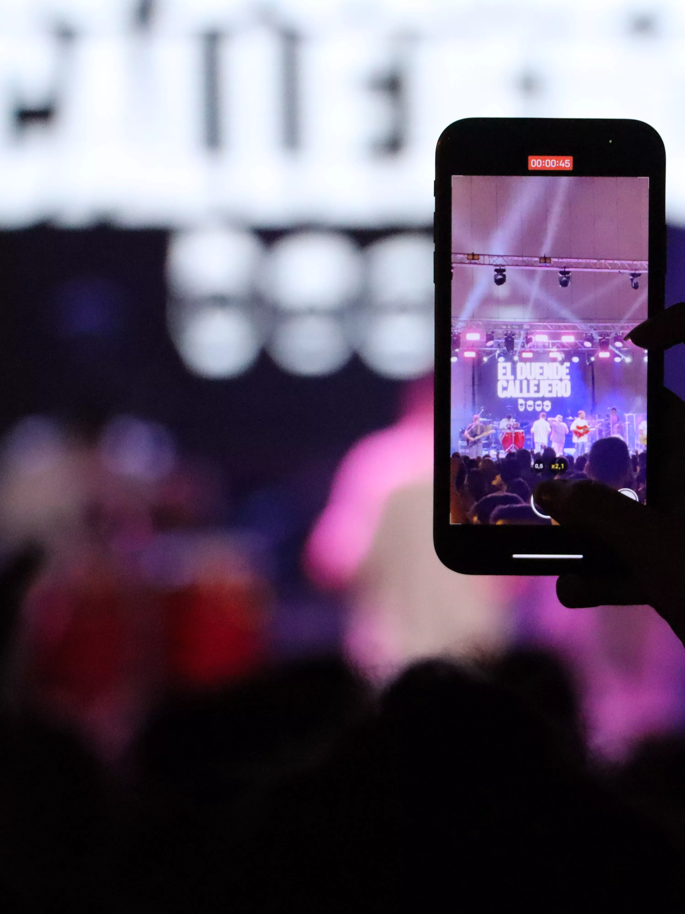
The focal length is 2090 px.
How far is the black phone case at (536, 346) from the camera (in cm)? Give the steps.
Edges: (550, 120), (547, 573)
Physical size: about 37.3 cm
Size in pixels = sqrt((550 - 547)^2 + (573 - 120)^2) = 453 px
Distance from the camera = focal length * physical size / size in pixels = 2090 * 37.3 / 453 = 172.1 cm
